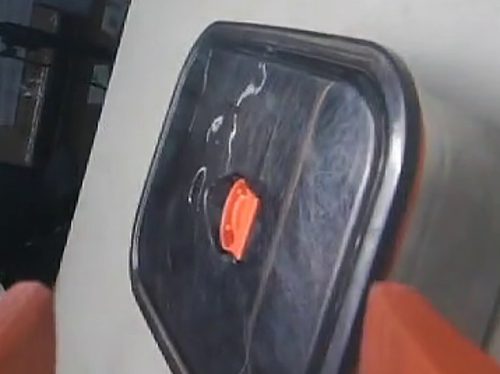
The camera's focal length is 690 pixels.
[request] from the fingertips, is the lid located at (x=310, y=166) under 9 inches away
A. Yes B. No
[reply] A
